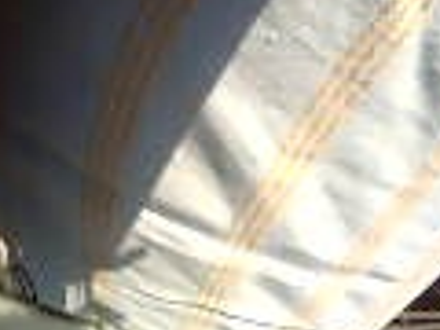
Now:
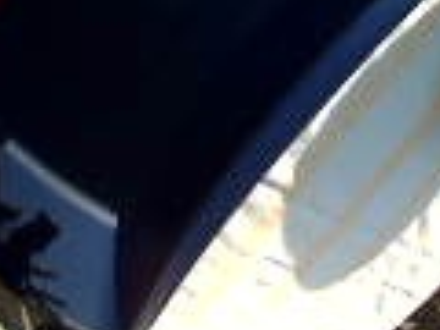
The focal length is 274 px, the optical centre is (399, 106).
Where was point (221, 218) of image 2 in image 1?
moved
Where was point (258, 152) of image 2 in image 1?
moved
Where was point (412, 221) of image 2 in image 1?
[165, 145]
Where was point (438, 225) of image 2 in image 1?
[292, 178]
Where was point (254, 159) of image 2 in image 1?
moved
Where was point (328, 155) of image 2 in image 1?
out of view
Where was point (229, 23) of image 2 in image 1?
out of view
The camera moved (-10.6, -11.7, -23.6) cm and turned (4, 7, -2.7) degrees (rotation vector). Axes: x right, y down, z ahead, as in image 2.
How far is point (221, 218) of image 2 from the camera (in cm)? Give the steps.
In image 1: it moved, so can't triangulate
Depth by eye ≈ 8.1 cm
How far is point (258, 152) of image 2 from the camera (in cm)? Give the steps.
In image 1: it moved, so can't triangulate
Depth by eye ≈ 8.1 cm
